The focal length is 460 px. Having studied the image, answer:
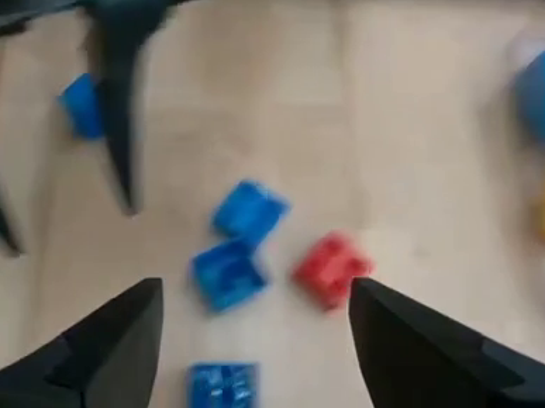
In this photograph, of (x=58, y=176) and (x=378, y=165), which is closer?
(x=58, y=176)

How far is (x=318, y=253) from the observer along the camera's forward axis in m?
0.257

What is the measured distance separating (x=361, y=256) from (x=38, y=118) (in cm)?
21.7

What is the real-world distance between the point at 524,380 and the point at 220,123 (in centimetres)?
25.9

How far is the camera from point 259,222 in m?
0.258

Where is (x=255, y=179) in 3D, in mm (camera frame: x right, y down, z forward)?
(-11, -15, 290)

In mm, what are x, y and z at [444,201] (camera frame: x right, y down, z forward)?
(108, -1, 308)

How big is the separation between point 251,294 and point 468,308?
13.2 centimetres

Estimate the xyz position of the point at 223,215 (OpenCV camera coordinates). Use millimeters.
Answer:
(-28, 7, 257)

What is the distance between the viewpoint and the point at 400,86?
0.342m

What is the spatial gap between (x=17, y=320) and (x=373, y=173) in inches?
9.11

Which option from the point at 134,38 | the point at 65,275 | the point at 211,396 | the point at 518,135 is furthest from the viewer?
the point at 518,135

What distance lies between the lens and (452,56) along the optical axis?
1.188 feet

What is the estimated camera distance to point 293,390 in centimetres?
24.3

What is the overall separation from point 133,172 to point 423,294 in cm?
19.1

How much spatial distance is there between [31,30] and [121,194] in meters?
0.216

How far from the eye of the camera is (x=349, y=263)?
25.7 cm

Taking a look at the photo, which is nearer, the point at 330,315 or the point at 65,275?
the point at 65,275

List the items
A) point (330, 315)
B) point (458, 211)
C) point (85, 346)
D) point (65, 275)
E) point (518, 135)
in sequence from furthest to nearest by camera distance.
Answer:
1. point (518, 135)
2. point (458, 211)
3. point (330, 315)
4. point (65, 275)
5. point (85, 346)

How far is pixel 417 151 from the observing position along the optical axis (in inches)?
12.62

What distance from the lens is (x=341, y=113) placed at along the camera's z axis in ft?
1.060

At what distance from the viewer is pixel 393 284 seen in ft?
0.913

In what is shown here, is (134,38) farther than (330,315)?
No
